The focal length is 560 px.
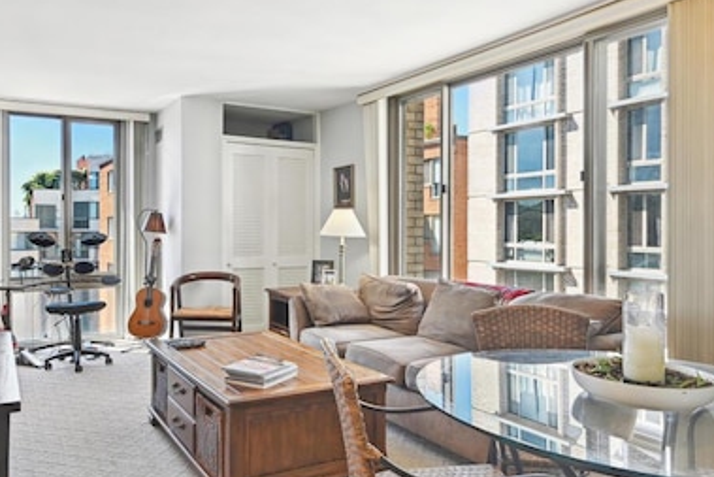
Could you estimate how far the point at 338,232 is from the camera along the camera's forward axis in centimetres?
527

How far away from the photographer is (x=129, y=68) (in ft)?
14.0

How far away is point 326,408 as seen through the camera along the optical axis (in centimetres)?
266

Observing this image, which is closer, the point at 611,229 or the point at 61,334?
the point at 611,229

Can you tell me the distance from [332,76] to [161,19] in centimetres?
183

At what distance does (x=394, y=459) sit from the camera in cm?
314

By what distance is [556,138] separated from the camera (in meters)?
4.05

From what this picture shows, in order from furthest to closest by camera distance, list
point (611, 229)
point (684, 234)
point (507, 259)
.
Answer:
1. point (507, 259)
2. point (611, 229)
3. point (684, 234)

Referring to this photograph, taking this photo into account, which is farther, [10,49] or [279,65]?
[279,65]

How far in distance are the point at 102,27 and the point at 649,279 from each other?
363 cm

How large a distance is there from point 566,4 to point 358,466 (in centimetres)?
296

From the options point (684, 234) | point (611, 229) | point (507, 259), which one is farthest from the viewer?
point (507, 259)

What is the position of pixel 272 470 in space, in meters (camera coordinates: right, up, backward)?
(-0.39, -1.03, -2.51)

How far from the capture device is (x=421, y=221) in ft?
17.0

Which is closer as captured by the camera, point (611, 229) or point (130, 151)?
point (611, 229)

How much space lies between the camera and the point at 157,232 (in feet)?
17.9

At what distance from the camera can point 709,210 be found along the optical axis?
3077mm

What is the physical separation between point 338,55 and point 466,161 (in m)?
1.38

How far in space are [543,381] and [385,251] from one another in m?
3.30

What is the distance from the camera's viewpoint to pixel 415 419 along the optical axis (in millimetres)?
3356

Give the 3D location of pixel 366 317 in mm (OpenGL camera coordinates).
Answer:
(44, -616, -4522)

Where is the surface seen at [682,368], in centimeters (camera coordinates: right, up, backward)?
(104, -42, -207)

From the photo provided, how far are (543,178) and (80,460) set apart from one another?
3.43m
